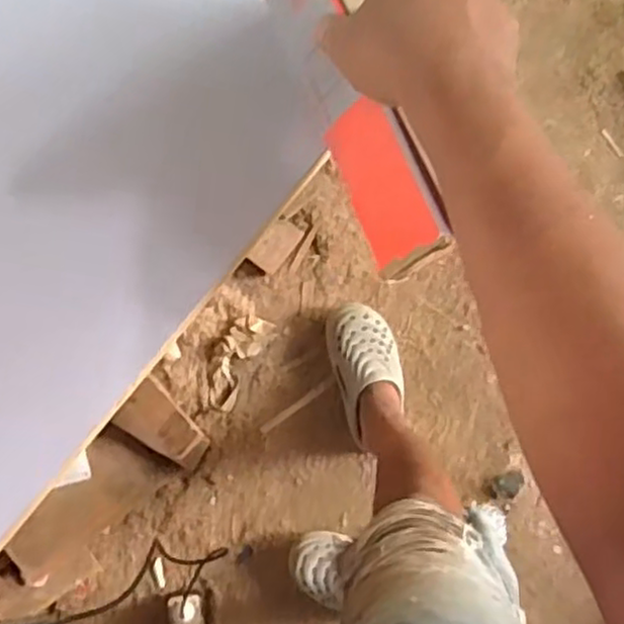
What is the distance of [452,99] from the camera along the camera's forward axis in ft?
1.13

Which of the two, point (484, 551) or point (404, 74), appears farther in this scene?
point (484, 551)

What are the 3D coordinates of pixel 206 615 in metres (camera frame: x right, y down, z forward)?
(-0.199, 0.580, 1.376)

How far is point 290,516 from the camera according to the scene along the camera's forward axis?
1.37 metres

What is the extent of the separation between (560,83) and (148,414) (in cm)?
99.2

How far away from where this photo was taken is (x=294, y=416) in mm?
1384

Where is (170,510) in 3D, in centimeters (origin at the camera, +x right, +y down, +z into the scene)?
(-26.8, 38.0, 139.0)

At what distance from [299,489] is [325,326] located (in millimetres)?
316

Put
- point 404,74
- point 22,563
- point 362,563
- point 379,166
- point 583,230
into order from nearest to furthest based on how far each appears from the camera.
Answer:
1. point 583,230
2. point 404,74
3. point 379,166
4. point 362,563
5. point 22,563

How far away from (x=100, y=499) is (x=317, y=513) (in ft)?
1.31

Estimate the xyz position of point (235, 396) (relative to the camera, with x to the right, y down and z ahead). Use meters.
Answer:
(-0.144, 0.164, 1.385)

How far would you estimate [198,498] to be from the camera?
139.2cm

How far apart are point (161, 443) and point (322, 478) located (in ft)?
1.02

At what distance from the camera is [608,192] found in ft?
4.54

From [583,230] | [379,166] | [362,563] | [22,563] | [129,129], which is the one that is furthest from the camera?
[22,563]

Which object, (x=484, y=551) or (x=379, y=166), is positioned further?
(x=484, y=551)

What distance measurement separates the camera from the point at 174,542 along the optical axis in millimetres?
1387

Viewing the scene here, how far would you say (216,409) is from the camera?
138.9 cm

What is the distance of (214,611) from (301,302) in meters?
0.61

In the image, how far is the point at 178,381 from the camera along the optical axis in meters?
1.38

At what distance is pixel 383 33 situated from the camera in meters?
0.38

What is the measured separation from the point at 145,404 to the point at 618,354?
1076 millimetres
